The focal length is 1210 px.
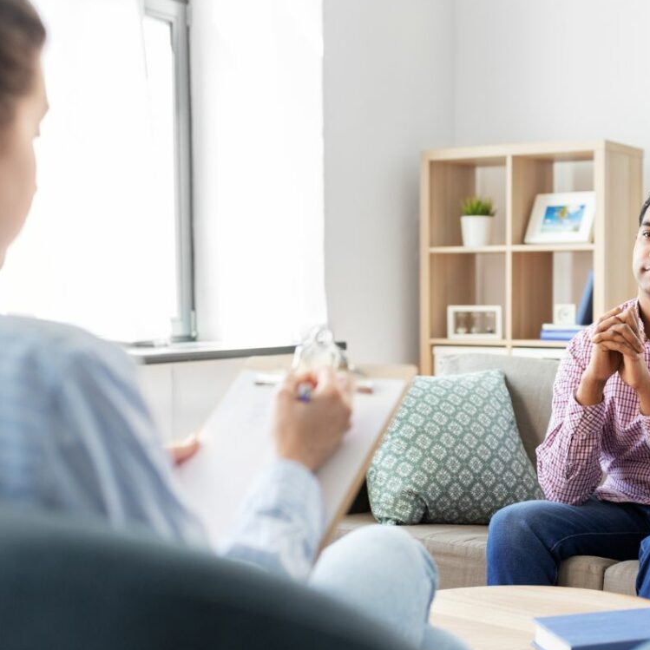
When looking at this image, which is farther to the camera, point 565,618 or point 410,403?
point 410,403

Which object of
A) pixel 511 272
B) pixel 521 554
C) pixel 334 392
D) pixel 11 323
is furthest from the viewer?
pixel 511 272

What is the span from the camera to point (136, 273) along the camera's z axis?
3644 millimetres

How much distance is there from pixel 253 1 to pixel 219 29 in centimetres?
16

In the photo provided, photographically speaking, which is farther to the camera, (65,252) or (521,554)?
(65,252)

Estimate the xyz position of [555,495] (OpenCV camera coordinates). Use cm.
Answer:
(52, 39, 272)

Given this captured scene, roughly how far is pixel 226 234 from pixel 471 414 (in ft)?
5.11

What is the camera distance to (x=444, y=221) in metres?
4.84

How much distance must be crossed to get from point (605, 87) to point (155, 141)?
187cm

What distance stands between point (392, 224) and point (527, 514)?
7.41ft

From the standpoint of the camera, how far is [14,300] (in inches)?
130

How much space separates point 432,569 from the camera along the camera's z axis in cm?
124

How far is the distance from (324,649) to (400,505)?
2347mm

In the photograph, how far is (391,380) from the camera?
41.5 inches

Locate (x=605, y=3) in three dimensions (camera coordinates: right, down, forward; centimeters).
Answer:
(111, -126, 479)

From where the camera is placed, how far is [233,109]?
4.31 meters

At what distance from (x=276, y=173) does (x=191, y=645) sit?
3.70 metres

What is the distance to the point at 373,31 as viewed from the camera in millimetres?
4563

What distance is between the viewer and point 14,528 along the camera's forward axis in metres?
0.66

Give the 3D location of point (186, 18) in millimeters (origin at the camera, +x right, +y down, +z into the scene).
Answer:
(-497, -1096, 4360)

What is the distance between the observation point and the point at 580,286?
189 inches

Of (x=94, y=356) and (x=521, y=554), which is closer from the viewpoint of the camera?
(x=94, y=356)

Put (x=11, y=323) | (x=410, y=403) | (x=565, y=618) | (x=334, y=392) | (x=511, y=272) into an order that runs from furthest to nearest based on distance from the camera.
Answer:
(x=511, y=272)
(x=410, y=403)
(x=565, y=618)
(x=334, y=392)
(x=11, y=323)
